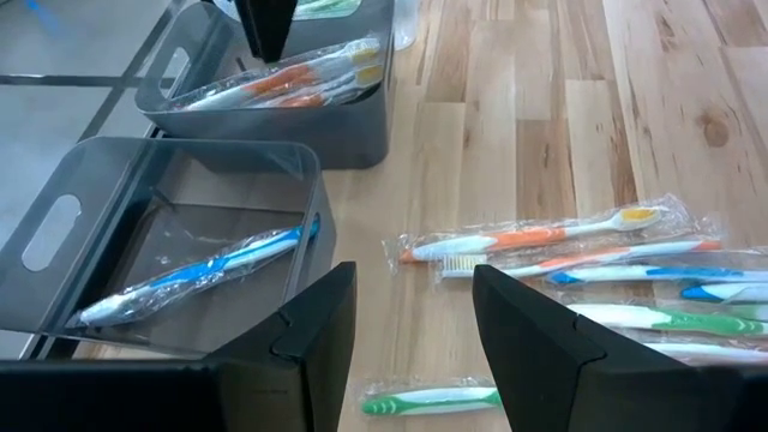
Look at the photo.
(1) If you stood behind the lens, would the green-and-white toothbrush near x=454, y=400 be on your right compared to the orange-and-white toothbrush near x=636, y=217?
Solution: no
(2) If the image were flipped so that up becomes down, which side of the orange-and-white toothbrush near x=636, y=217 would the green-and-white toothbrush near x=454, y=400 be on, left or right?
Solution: left
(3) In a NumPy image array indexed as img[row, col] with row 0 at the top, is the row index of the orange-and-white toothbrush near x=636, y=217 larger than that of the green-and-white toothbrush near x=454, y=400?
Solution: no
